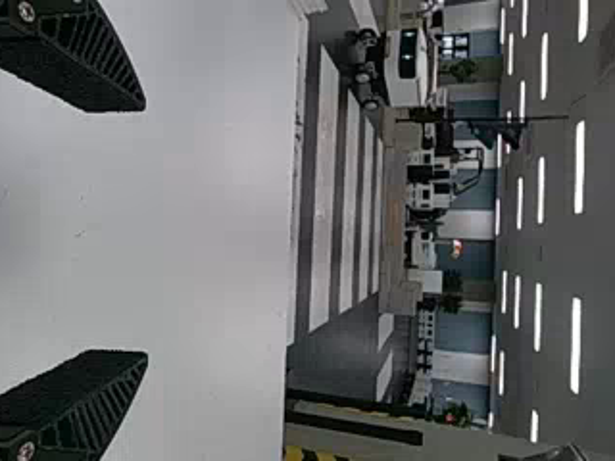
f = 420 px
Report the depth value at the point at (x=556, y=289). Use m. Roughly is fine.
6.61 m.

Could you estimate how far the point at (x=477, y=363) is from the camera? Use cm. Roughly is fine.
1269 cm.

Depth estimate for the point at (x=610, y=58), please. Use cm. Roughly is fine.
476 cm.

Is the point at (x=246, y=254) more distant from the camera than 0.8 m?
No.

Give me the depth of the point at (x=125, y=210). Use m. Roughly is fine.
0.31 m.

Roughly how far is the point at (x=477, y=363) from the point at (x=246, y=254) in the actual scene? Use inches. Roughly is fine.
546 in.

